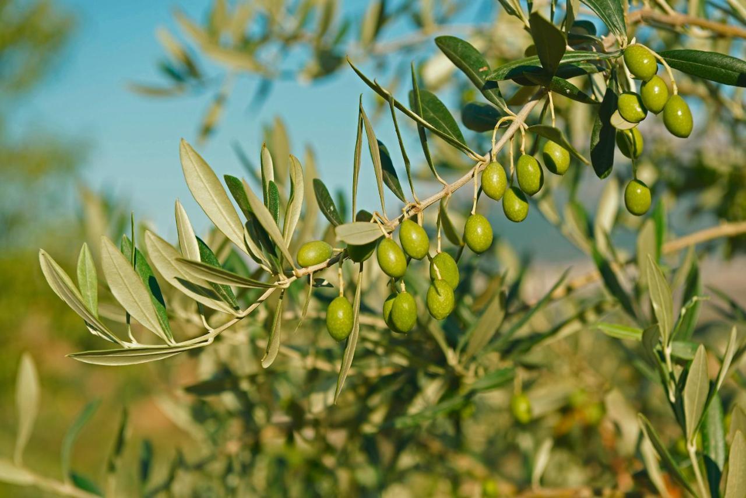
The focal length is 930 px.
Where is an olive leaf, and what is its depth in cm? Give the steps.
Position in the image: (132, 354)
Opposite edges: (68, 356), (210, 342)
Apparent span = √((210 − 68)² + (356 − 342)²) = 143 px
True span ≈ 6.1 cm
Depth = focal length × true span / apparent span = 930 × 6.1 / 143 = 39.7 cm
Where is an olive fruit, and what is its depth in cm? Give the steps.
Position in the image: (340, 318)
Opposite edges: (338, 340), (340, 295)
Apparent span = √((340 − 338)² + (340 − 295)²) = 45 px
True span ≈ 1.9 cm
Depth = focal length × true span / apparent span = 930 × 1.9 / 45 = 39.3 cm
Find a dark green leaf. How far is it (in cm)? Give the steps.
Position in the image: (604, 136)
Opposite edges: (600, 178), (609, 87)
Apparent span = √((609 − 600)² + (178 − 87)²) = 91 px
True span ≈ 4.2 cm
Depth = focal length × true span / apparent span = 930 × 4.2 / 91 = 42.9 cm
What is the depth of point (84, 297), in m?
0.432
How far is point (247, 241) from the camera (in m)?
0.419
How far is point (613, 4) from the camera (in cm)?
41.3
